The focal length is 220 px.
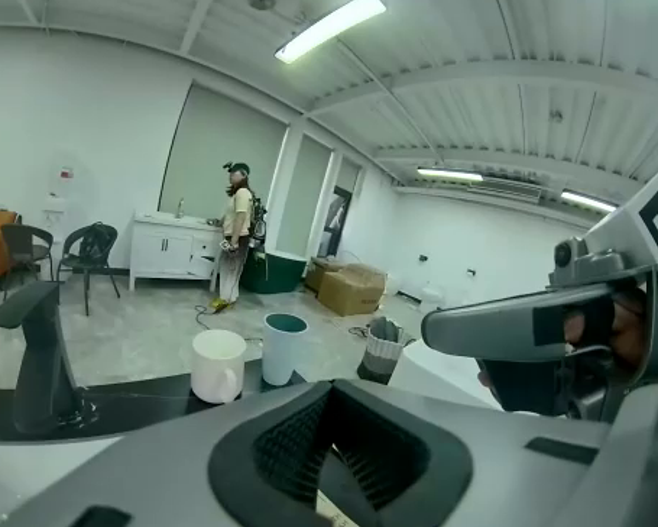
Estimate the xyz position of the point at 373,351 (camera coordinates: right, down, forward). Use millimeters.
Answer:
(339, 656, 1557)

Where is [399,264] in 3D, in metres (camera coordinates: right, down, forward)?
(1.729, 0.008, 5.231)

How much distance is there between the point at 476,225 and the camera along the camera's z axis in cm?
411.7

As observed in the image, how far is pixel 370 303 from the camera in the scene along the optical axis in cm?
315.1

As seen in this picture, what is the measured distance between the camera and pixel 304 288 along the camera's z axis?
3602 millimetres

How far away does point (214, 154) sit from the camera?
2.676 metres

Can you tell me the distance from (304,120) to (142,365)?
386.5 centimetres

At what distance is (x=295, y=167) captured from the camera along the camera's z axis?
3528 millimetres

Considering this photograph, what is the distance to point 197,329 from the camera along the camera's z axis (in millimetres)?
1694

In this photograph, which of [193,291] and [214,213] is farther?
[214,213]

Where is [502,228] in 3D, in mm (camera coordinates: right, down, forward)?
(3462, -749, 3743)

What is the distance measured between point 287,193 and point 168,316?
2515 mm

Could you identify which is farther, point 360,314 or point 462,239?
point 462,239

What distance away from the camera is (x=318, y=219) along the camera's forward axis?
13.276 ft

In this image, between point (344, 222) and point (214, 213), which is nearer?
point (214, 213)

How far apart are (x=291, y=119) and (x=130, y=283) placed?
3213mm

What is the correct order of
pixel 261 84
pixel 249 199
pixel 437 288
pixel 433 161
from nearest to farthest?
pixel 249 199, pixel 261 84, pixel 433 161, pixel 437 288

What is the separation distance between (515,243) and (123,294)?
6052mm

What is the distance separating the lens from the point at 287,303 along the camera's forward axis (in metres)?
2.827

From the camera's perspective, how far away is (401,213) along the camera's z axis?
17.434 feet

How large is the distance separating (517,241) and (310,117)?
174.20 inches

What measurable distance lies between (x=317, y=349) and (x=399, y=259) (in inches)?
152.71

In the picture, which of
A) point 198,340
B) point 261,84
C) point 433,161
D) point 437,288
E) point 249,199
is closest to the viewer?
point 198,340
